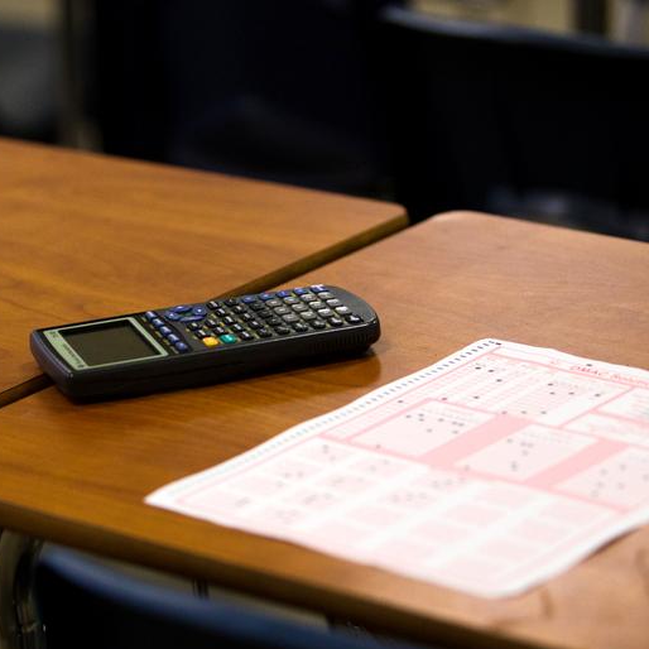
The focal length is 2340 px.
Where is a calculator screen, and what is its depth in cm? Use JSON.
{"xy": [109, 342], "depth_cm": 126.0}
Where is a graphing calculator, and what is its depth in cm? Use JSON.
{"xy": [203, 341], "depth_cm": 125.4}
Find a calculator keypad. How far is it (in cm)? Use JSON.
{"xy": [250, 318], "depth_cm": 128.4}
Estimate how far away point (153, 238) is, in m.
1.493
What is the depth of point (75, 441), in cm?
118.2
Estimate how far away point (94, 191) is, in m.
1.612
